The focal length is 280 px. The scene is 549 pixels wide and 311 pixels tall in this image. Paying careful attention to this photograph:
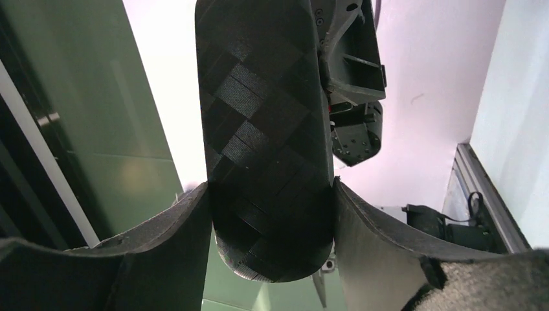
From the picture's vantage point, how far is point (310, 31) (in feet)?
0.380

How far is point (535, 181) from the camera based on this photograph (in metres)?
0.371

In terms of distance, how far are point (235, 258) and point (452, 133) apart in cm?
75.4

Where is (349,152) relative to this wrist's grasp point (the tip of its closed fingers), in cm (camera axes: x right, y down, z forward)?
(9.2, -2.1, 20.0)

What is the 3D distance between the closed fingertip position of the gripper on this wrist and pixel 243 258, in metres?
0.040

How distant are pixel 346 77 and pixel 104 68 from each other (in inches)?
55.28

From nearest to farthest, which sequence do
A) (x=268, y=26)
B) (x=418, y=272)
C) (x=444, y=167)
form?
(x=418, y=272)
(x=268, y=26)
(x=444, y=167)

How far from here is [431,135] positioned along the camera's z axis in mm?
728

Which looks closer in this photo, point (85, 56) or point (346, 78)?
point (346, 78)

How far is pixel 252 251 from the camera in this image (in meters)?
0.127

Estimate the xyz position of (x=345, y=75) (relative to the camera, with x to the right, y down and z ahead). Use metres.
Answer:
(0.044, -0.051, 0.179)

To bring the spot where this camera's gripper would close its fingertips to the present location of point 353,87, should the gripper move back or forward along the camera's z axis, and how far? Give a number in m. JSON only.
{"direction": "forward", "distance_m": 0.028}

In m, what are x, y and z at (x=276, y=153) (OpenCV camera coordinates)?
(0.000, -0.001, 0.118)

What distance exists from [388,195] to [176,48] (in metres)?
0.783

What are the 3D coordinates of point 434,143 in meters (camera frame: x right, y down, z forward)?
(0.418, -0.032, 0.735)

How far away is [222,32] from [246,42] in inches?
0.43

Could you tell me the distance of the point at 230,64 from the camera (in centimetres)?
11.7

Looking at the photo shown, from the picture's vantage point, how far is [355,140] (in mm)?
331

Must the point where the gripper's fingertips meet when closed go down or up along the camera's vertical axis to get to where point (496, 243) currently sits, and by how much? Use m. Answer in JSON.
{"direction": "down", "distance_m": 0.129}

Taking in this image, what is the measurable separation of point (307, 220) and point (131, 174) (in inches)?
66.90

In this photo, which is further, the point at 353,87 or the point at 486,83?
the point at 486,83

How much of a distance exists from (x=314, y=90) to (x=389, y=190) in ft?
2.652

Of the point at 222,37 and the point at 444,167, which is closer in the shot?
the point at 222,37

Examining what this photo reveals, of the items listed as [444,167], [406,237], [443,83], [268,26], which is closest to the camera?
[406,237]

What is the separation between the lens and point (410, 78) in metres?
0.676

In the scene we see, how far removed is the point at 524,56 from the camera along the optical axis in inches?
16.83

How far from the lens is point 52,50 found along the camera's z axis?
1.337 meters
